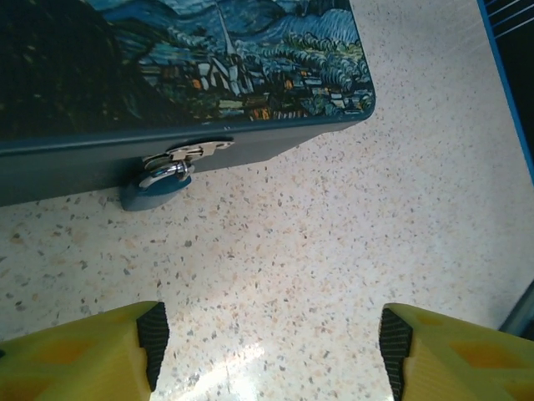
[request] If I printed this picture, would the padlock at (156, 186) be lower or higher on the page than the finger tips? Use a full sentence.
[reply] The padlock at (156, 186) is higher in the picture.
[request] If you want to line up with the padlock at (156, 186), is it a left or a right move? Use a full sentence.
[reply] Relative to the gripper, the padlock at (156, 186) is on the left.
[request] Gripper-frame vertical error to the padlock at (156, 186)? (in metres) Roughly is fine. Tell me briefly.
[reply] It's 0.02 m up.
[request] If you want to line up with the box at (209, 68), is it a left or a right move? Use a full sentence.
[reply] Relative to the gripper, the box at (209, 68) is on the left.
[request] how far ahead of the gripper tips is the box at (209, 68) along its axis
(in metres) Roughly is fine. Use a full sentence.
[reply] The remaining forward travel before the fingers are even with the box at (209, 68) is 0.04 m.
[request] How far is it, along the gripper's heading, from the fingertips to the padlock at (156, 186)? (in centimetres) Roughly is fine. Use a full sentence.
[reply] The along-axis distance from the fingertips to the padlock at (156, 186) works out to 5 cm.
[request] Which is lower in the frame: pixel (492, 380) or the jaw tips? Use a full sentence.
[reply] In the frame, pixel (492, 380) appears lower than the jaw tips.
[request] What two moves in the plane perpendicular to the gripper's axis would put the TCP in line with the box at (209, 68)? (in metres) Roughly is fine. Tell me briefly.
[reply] You'd move 0.02 m left and 0.06 m up.
